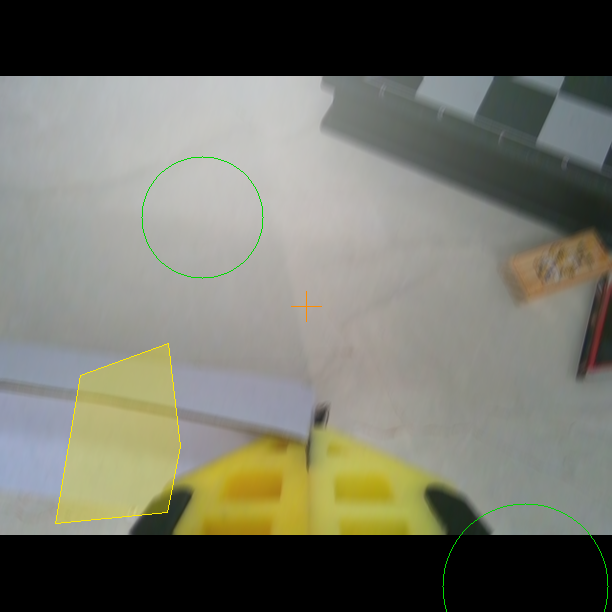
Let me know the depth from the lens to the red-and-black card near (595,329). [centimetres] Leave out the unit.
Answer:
23.0
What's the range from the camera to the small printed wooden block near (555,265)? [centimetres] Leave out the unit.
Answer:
23.2
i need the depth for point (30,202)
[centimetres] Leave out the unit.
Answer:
27.5
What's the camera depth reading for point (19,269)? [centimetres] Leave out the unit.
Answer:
26.1
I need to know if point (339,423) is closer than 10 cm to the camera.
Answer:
no
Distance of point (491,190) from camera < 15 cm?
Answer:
no
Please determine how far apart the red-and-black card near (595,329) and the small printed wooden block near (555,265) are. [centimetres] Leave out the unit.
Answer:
4.6
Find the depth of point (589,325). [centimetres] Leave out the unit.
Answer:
23.5
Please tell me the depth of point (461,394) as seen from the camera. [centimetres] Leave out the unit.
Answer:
22.9
